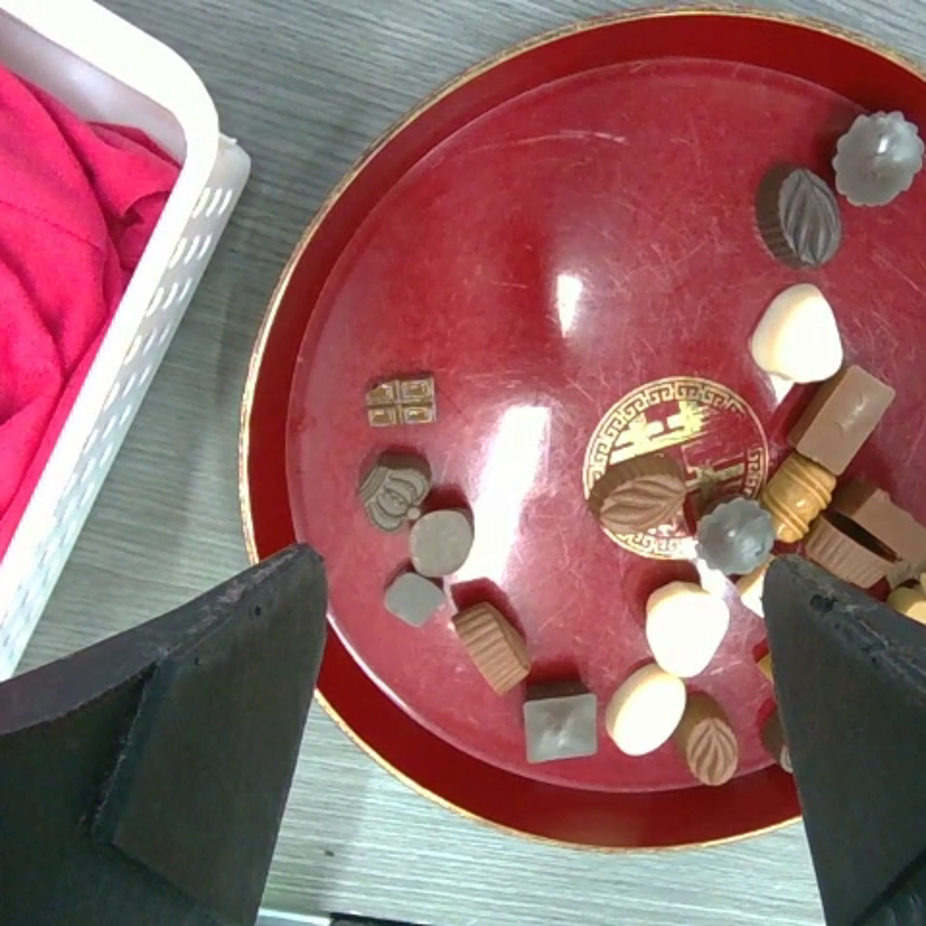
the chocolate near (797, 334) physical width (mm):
31
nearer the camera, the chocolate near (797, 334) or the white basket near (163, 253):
white basket
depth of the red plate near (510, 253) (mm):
282
